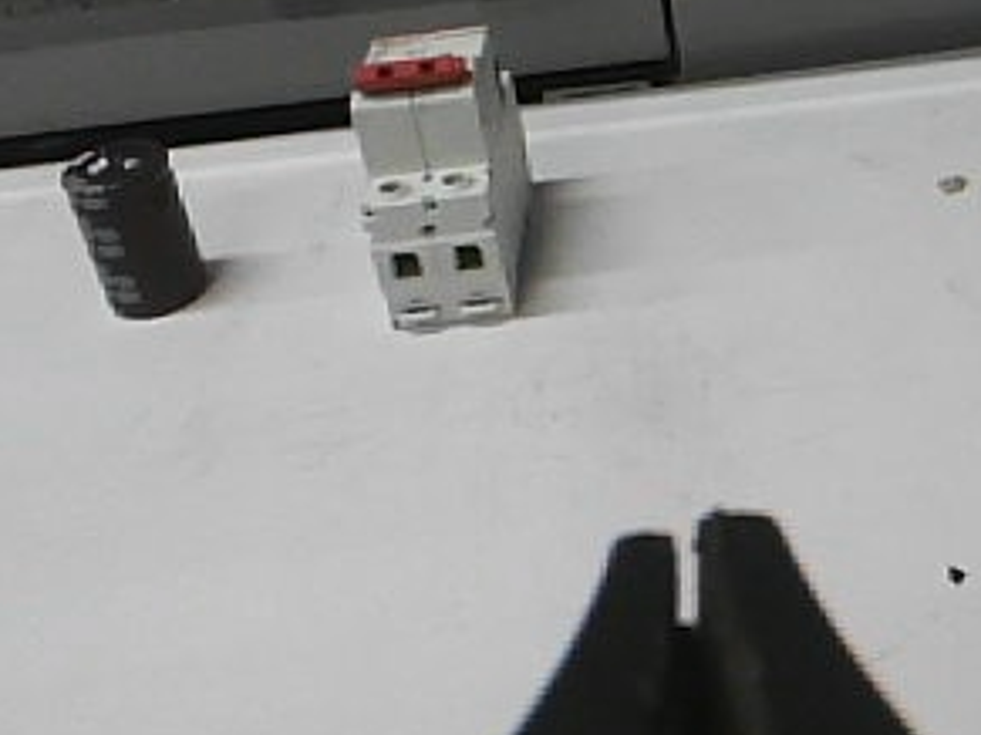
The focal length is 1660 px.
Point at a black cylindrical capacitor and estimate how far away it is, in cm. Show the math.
Location: (119, 187)
Opposite edges: (105, 145), (170, 311)
Apparent size = √((170 − 105)² + (311 − 145)²) = 178 px
Physical size ≈ 5.3 cm
Distance = focal length × physical size ÷ apparent size = 1660 × 5.3 ÷ 178 = 49.4 cm
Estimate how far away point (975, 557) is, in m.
0.36
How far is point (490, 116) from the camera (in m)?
0.47
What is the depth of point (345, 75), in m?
0.59
